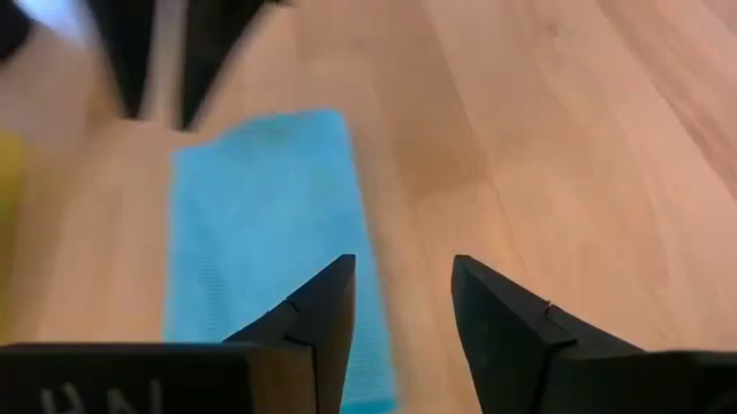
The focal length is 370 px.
What's the range from the camera to pixel (22,297) (mm)?
240 millimeters

What's the range from the camera to pixel (670,35) (mm)?
206 millimeters

What's the range from the camera to pixel (652,194) (mm)?
172 millimeters

What's the range from the camera to pixel (635,225) (mm)?
168 millimeters

